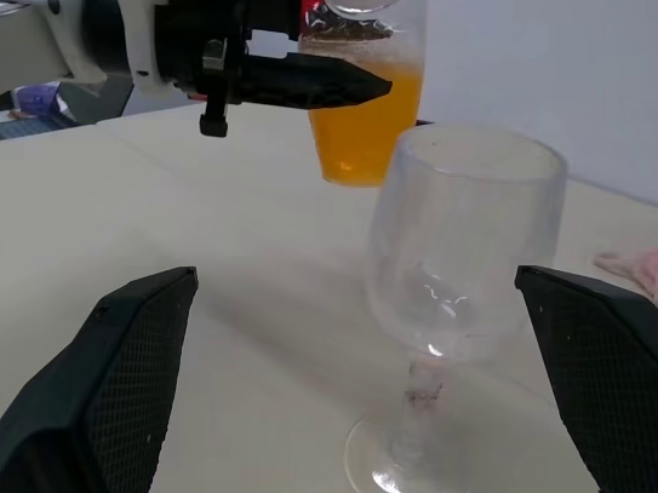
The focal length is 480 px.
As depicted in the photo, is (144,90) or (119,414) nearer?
(119,414)

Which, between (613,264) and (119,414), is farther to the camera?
(613,264)

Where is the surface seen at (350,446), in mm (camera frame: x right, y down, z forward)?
(11, 105, 253)

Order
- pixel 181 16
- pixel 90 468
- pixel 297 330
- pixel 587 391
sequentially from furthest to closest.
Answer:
pixel 297 330 → pixel 181 16 → pixel 587 391 → pixel 90 468

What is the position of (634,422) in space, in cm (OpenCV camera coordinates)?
(4.3, 2.5, 6.9)

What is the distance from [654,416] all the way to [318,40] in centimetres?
18.5

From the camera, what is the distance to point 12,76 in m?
0.207

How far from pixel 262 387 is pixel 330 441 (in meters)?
0.053

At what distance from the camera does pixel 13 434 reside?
2.12 inches

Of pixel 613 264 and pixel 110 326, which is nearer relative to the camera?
pixel 110 326

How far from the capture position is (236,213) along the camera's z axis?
18.04 inches

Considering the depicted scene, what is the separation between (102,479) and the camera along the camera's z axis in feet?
0.196

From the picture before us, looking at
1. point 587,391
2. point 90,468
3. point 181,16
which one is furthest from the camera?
point 181,16

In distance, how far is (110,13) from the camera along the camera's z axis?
19.8 cm

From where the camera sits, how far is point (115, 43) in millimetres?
205

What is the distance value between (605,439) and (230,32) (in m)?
0.189

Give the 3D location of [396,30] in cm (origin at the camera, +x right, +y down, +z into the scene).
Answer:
(2.9, -9.4, 20.7)

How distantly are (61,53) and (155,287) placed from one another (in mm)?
184

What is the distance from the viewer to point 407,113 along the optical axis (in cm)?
23.4

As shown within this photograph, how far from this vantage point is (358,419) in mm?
267

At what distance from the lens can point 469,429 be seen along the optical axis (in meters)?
0.266

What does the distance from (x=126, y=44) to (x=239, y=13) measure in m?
0.050

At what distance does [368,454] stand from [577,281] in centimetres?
19.1
